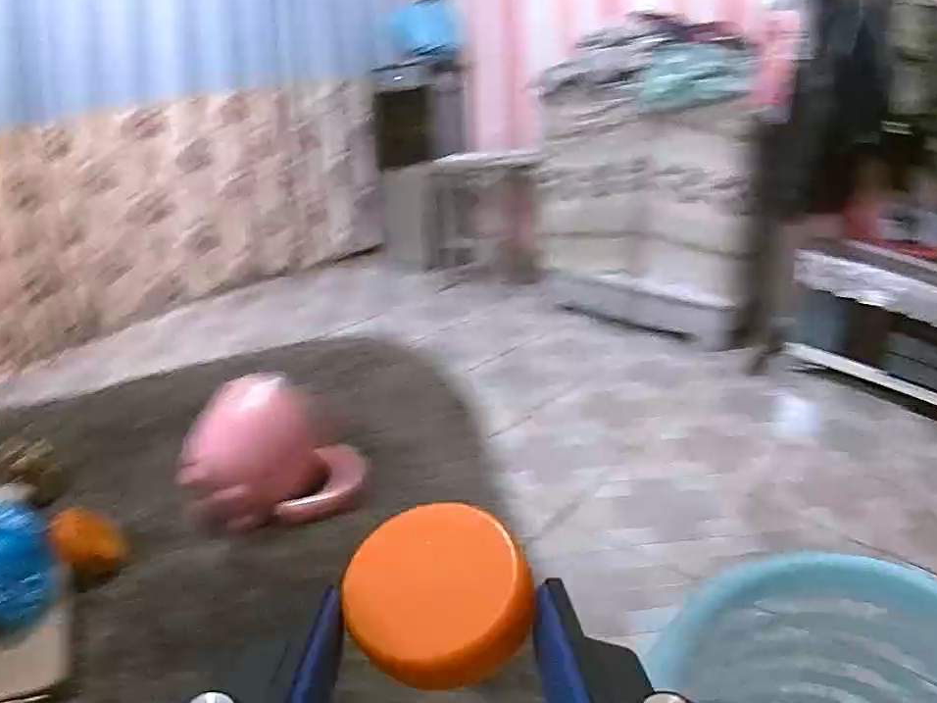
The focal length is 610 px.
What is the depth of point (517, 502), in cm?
121.0
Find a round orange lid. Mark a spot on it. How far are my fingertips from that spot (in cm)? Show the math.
Where the fingertips would meet: at (440, 604), depth ≈ 12.9 cm
Round orange lid: at (434, 591), depth ≈ 11.7 cm
Forward = object depth − fingertip depth = 11.7 − 12.9 = -1.2 cm
Right of the fingertips ≈ -0.1 cm
Down from the fingertips ≈ -0.6 cm
Total distance = √(forward² + right² + down²) = √((-1.2)² + (-0.1)² + (-0.6)²) = 1.3 cm
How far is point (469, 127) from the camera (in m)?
2.623
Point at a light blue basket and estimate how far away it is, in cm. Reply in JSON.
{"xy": [794, 644], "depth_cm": 31.7}
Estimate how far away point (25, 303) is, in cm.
196.8
